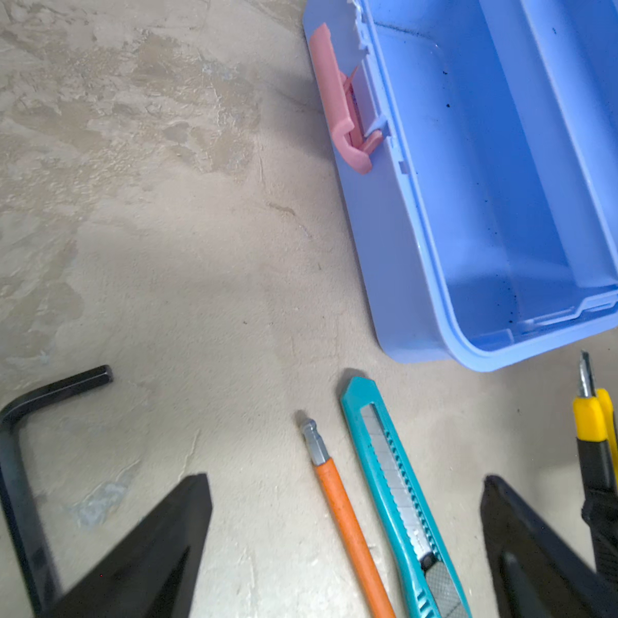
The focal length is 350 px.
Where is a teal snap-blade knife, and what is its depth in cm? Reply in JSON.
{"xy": [432, 586], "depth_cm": 18.2}
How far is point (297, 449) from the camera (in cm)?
18.5
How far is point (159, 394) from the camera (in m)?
0.166
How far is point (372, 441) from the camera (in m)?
0.194
